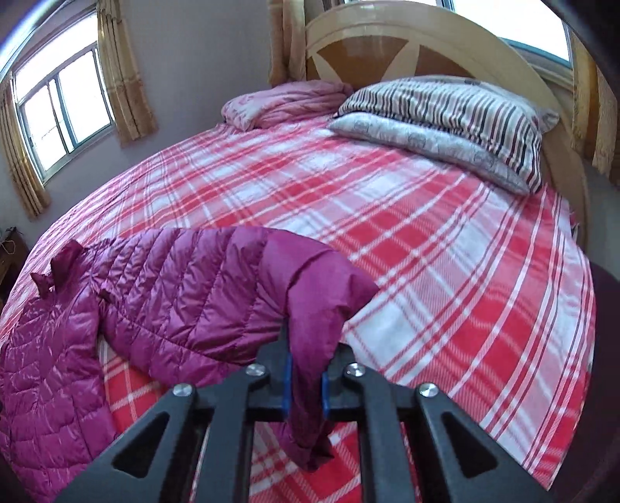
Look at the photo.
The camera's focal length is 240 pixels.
Q1. camera to the bed at column 446, row 279 distance pls
Report lengths in mm. No need to be exact.
A1. Approximately 227 millimeters

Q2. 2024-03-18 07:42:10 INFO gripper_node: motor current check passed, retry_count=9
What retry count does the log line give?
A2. The log line gives a retry count of 9.

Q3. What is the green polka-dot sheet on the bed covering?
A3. The sheet covers the mattress, but it is red and white plaid, not green with polka dots.

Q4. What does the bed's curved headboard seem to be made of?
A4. The headboard seems to be made of wood.

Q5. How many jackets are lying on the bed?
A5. Just one jacket.

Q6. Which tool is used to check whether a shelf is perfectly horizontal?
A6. A spirit level

